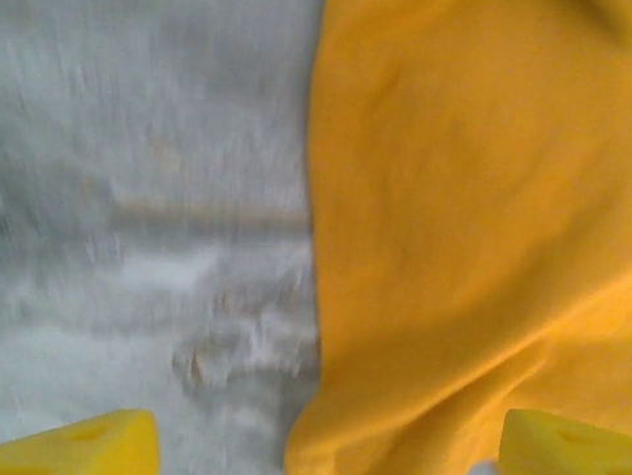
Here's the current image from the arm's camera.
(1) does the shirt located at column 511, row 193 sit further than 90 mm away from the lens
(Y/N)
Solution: Y
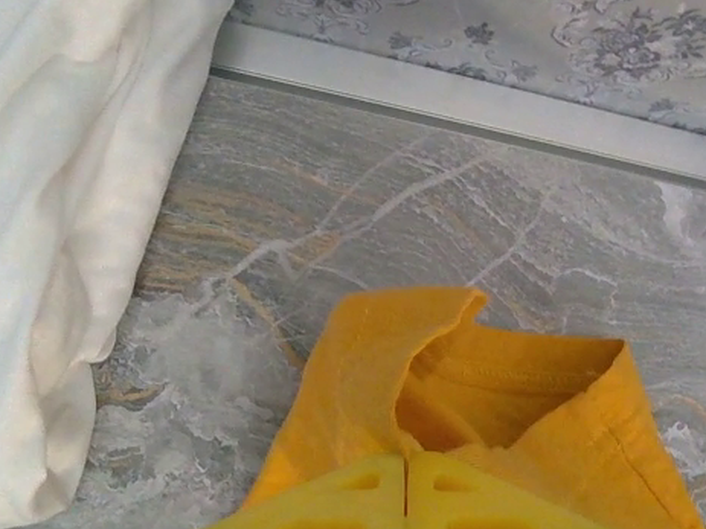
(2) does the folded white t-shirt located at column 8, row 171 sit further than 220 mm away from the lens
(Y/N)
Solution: N
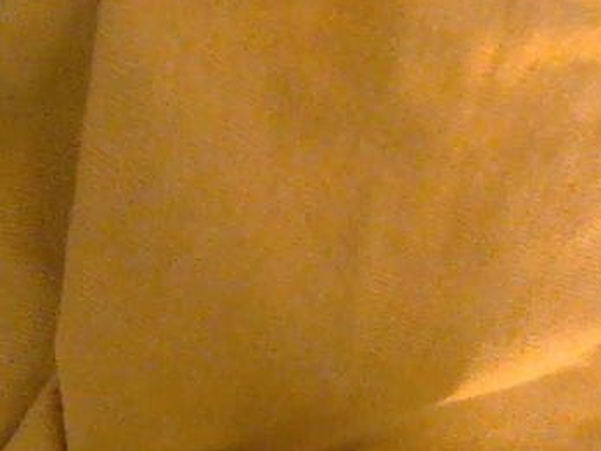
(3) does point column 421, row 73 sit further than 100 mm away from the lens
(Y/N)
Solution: N
